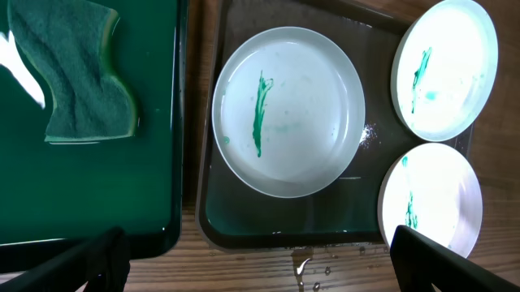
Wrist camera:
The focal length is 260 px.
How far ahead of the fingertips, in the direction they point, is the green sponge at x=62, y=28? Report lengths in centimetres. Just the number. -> 14.9
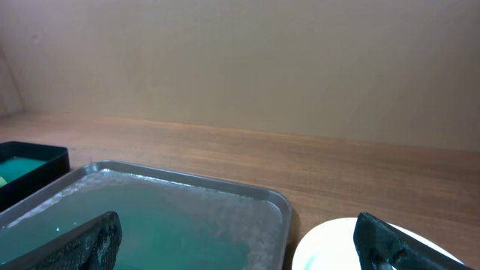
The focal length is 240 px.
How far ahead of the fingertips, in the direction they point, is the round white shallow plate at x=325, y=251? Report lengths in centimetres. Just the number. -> 13.3
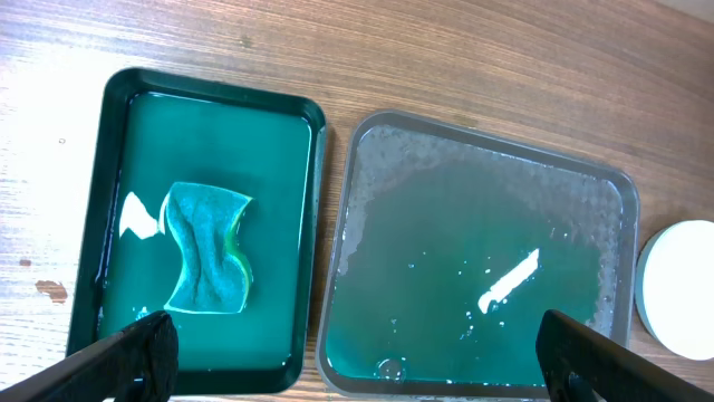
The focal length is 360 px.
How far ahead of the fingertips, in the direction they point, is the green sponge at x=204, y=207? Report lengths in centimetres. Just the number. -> 21.1
